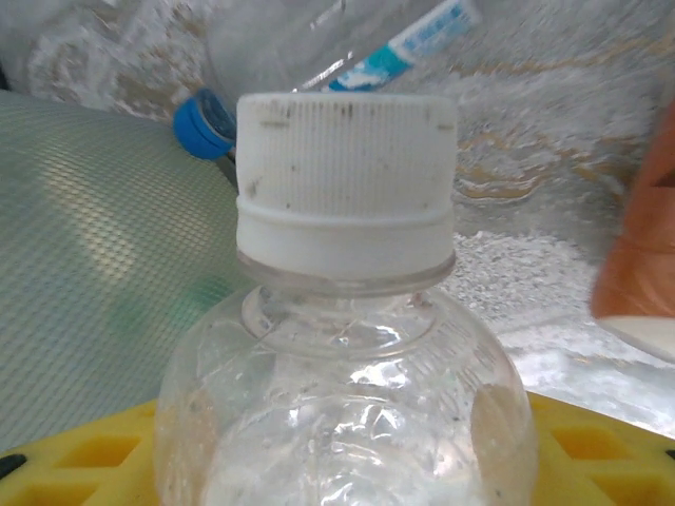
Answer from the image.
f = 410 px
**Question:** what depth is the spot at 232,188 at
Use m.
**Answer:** 0.221 m

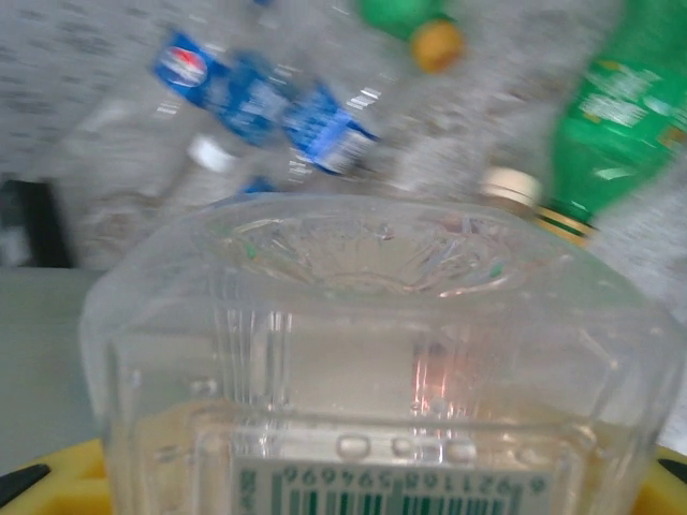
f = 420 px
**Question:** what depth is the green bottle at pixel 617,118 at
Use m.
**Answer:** 0.197 m

